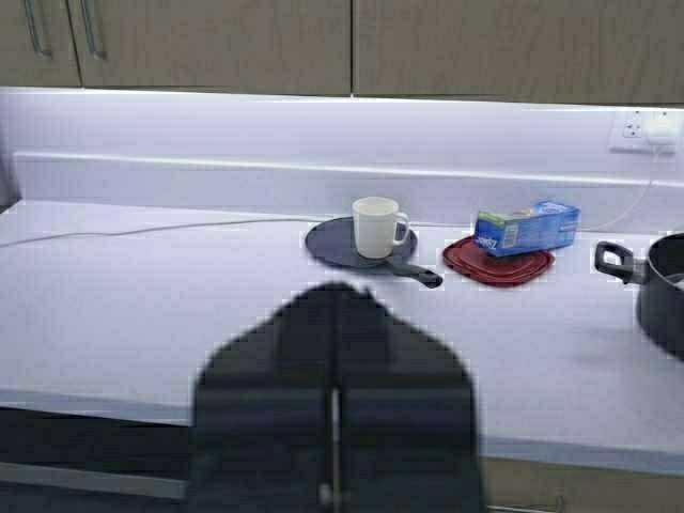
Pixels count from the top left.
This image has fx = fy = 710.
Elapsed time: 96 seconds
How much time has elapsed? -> 96 seconds
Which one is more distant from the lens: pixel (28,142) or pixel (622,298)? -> I'd go with pixel (28,142).
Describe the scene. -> A light countertop runs beneath wooden cabinets, with a few kitchen items set toward the back and right. There is a pale mug on a flat black pan, a blue box resting on a red lid-like object, and a black pot at the right edge. A white cable runs along the back to a wall outlet, and a dark gripper is in the foreground.
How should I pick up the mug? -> Grip it by its handle or around its body and lift it straight up, keeping it upright.
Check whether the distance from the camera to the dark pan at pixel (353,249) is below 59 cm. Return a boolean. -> false
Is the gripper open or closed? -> It looks closed.
